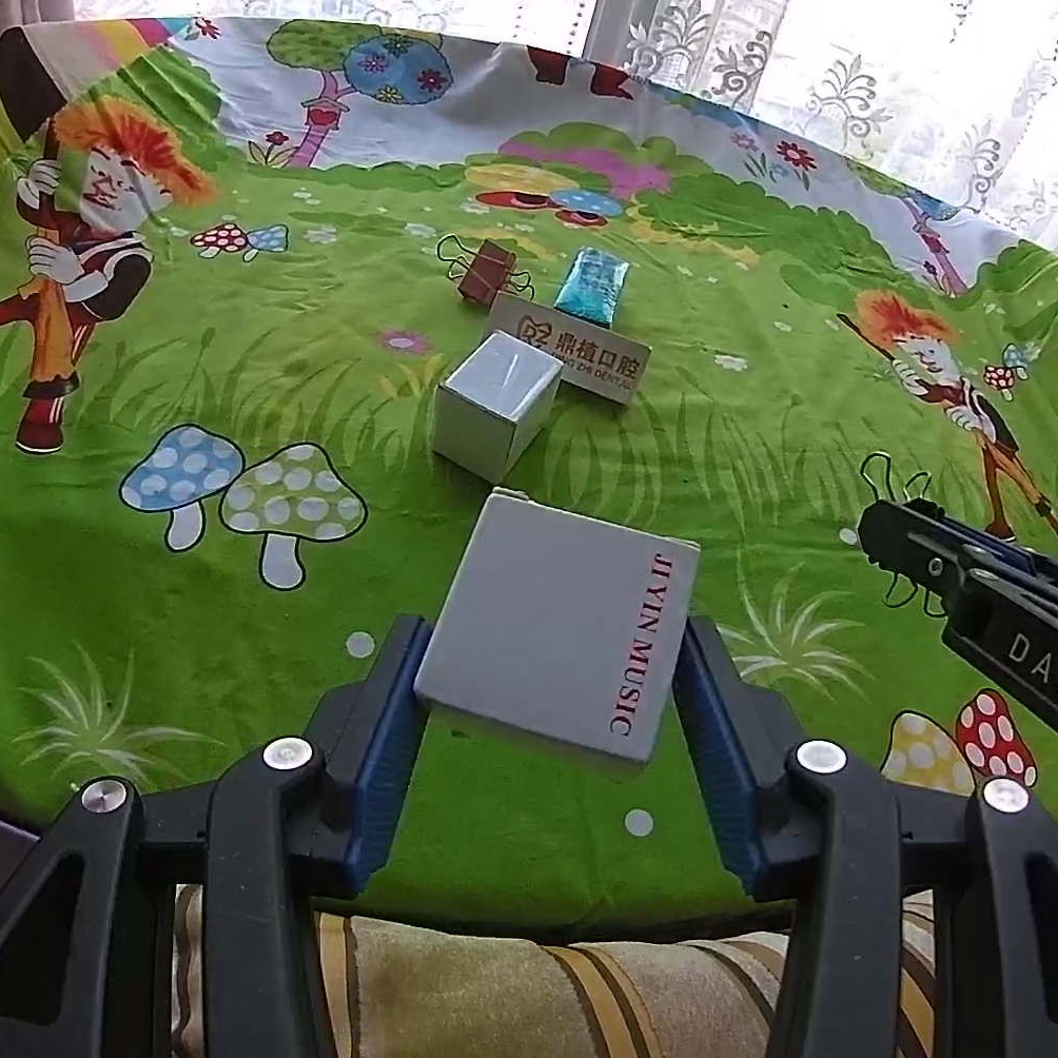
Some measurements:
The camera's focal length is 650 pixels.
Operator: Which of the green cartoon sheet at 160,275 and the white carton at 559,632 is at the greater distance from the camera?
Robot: green cartoon sheet
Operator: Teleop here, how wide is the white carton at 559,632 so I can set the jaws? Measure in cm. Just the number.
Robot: 4.0
